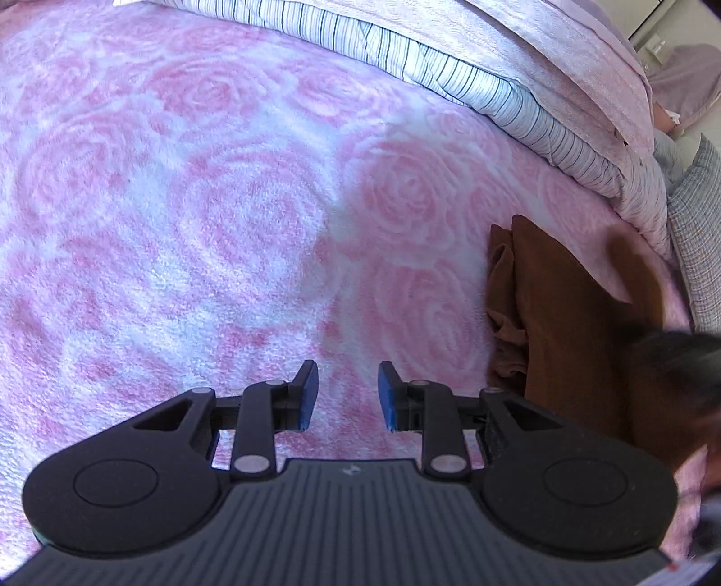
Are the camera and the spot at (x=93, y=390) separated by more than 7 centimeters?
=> yes
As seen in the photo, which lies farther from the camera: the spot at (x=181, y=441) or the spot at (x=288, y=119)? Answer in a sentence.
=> Checking the spot at (x=181, y=441) against the spot at (x=288, y=119), the farther from the camera turns out to be the spot at (x=288, y=119).
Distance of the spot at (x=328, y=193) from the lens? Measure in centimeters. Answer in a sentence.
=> The image puts the spot at (x=328, y=193) at a depth of 23.8 centimeters.
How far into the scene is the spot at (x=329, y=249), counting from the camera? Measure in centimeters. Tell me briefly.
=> The spot at (x=329, y=249) sits 21.7 centimeters from the camera.
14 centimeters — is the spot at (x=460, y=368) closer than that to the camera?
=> no
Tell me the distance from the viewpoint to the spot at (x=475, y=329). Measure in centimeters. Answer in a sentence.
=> By my estimate, the spot at (x=475, y=329) is 23.7 centimeters from the camera.
